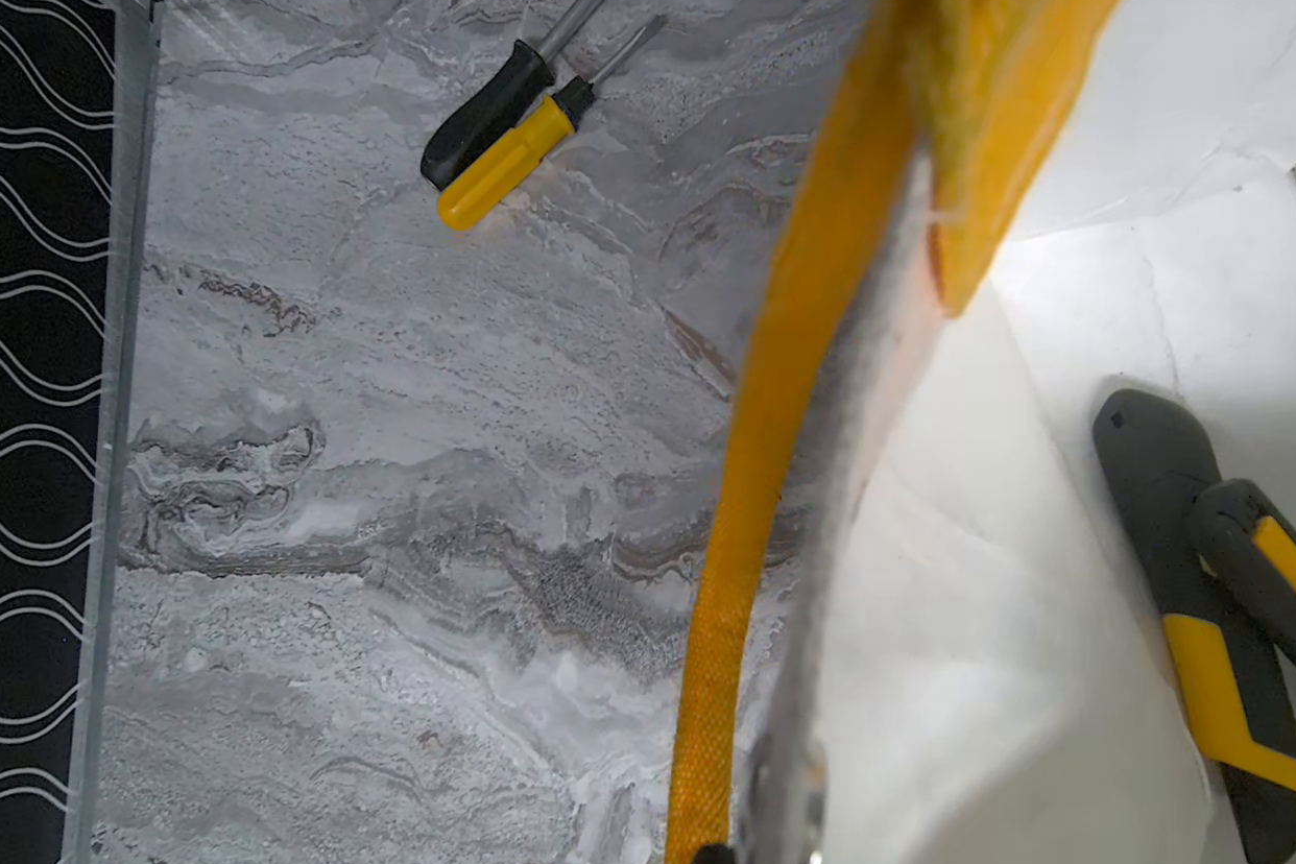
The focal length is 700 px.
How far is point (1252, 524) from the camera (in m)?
0.241
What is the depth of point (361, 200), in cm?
35.6
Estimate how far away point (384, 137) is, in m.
0.360
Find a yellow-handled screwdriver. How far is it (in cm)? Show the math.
Pixel: (546, 128)
Endpoints: (443, 221), (664, 17)
Size in pixels = sqrt((664 - 443)**2 + (221 - 17)**2) = 301 px
Actual size ~ 14.0 cm
Depth = focal length * actual size / size in pixels = 700 * 14.0 / 301 = 32.6 cm
